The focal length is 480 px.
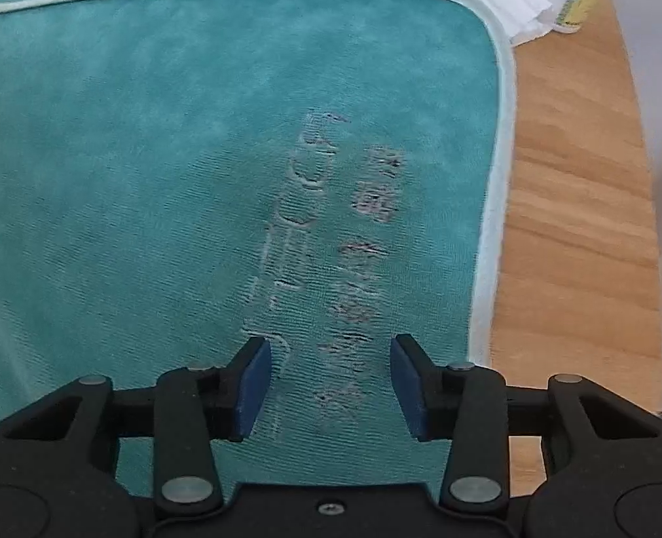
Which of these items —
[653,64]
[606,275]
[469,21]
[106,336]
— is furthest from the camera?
[653,64]

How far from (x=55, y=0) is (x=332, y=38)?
6.62 inches

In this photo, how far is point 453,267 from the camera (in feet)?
0.638

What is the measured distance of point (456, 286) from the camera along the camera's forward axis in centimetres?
19.1

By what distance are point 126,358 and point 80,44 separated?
0.554 feet

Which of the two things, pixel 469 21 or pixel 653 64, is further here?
pixel 653 64

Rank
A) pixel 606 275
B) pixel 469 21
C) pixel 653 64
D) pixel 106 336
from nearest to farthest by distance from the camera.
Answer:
pixel 106 336
pixel 606 275
pixel 469 21
pixel 653 64

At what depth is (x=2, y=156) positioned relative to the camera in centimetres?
18.9

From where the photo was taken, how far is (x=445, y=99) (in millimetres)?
225

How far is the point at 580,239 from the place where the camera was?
0.693 feet

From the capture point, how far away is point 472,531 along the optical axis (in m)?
0.052

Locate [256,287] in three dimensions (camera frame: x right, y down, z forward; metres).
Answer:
(-0.028, 0.007, 0.183)

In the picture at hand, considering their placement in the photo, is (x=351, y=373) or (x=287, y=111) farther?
(x=287, y=111)

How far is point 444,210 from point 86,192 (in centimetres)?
15.3

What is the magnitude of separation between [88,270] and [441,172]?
154mm

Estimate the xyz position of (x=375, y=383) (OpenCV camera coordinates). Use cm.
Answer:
(1.6, 4.2, 17.5)

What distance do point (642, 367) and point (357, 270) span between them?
5.54 inches

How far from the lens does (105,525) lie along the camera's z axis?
4.9 cm

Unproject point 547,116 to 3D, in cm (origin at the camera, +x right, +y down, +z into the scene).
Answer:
(12.0, -8.2, 24.1)

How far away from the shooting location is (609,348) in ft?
0.629

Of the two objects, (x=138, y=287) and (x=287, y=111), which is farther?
(x=287, y=111)

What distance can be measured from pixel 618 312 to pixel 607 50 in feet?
0.640

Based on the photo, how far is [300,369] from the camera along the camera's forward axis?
17.4 cm
